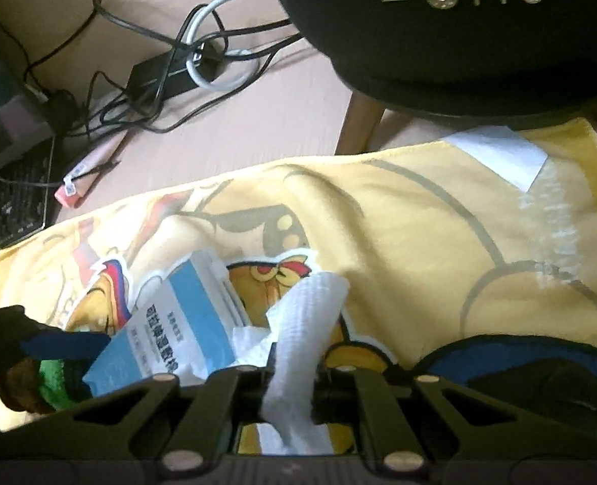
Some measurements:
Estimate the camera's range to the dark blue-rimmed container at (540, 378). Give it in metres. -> 0.130
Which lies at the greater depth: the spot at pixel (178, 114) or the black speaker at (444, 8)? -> spot at pixel (178, 114)
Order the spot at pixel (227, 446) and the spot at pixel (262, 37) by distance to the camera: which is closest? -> spot at pixel (227, 446)
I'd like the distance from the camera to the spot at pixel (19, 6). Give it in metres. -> 0.314
